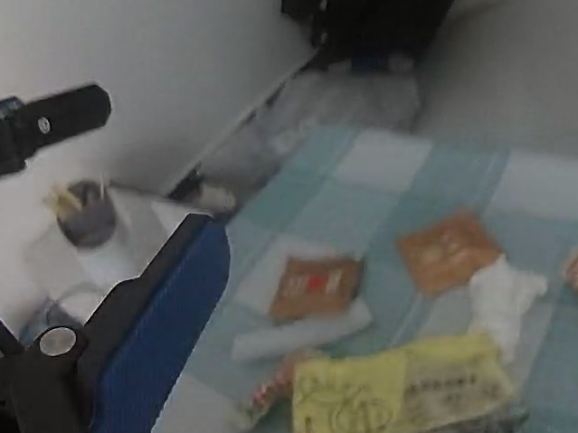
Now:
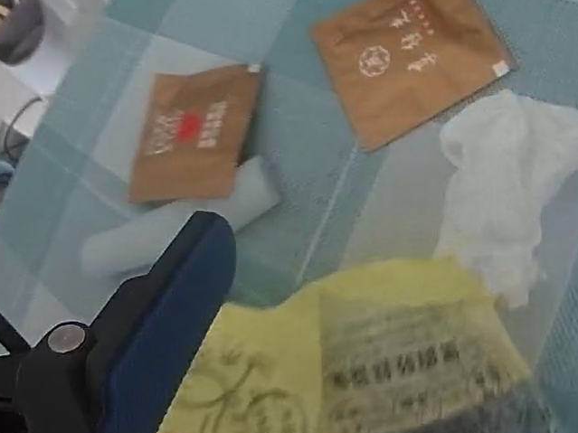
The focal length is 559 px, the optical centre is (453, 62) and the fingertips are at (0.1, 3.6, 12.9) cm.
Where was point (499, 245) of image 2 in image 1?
[498, 331]
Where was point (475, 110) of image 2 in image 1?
[486, 271]
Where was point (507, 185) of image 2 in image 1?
[502, 304]
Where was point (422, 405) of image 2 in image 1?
[456, 405]
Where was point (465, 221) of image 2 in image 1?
[480, 320]
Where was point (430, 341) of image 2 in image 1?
[462, 373]
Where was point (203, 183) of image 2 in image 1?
[326, 310]
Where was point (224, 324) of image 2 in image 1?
[344, 369]
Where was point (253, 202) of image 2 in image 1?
[360, 320]
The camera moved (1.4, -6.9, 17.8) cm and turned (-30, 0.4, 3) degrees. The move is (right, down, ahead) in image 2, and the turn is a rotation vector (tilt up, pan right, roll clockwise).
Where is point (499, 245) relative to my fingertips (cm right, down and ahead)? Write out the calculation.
In image 1: (498, 331)
Lens distortion: too large to triangulate
Estimated depth ~ 16.0 cm
Right of the camera ~ 1.4 cm
Down from the camera ~ 5.5 cm
From the fingertips = (right, down, depth) - fingertips = (1.4, 5.5, 16.0) - (0.1, 3.6, 12.9) = (1.3, 1.9, 3.1) cm
Is that point where the fingertips would close? no
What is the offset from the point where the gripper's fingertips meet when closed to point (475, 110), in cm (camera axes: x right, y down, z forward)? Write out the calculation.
In image 1: (486, 271)
Lens distortion: too large to triangulate
Estimated depth ~ 17.0 cm
Right of the camera = (x - centre x) * depth / focal length = (475 - 453) * 17.0 / 559 = 0.7 cm
Down from the camera = (y - centre y) * depth / focal length = (110 - 62) * 17.0 / 559 = 1.5 cm
From the fingertips = (right, down, depth) - fingertips = (0.7, 1.5, 17.0) - (0.1, 3.6, 12.9) = (0.6, -2.1, 4.1) cm
Is that point where the fingertips would close? no
